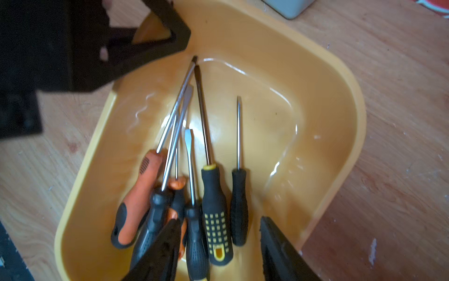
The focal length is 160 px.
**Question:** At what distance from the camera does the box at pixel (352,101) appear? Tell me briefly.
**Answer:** Around 0.098 m.

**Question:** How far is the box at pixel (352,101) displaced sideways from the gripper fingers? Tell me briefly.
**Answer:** Roughly 0.082 m right for the box at pixel (352,101).

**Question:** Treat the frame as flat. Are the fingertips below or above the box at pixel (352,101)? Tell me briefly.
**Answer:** In the frame, the fingertips are below the box at pixel (352,101).

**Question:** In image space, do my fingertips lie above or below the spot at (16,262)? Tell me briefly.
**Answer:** In the picture, the fingertips are above the spot at (16,262).

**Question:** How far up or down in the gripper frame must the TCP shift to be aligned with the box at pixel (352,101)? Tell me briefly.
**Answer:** About 0.063 m up.

